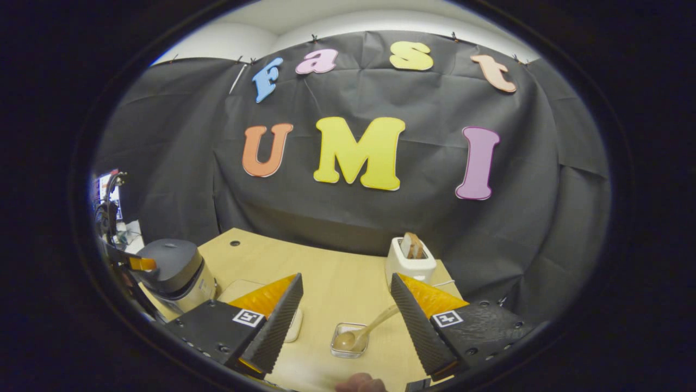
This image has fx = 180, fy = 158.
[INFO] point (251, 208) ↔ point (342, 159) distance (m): 0.59
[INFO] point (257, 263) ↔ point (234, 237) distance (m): 0.35
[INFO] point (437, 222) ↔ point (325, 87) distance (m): 0.80
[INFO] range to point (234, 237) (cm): 86
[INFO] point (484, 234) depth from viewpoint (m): 0.54
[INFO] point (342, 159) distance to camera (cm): 66
